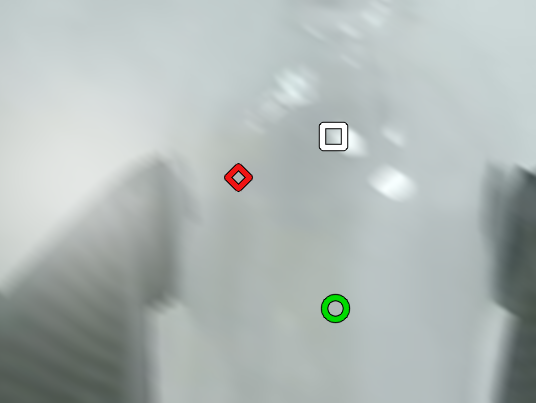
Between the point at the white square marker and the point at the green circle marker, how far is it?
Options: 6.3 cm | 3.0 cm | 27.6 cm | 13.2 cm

3.0 cm

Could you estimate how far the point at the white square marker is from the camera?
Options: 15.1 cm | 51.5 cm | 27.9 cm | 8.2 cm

15.1 cm

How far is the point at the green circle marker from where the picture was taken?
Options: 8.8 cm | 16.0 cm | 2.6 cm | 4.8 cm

16.0 cm

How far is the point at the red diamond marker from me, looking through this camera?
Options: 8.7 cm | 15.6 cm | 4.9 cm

15.6 cm

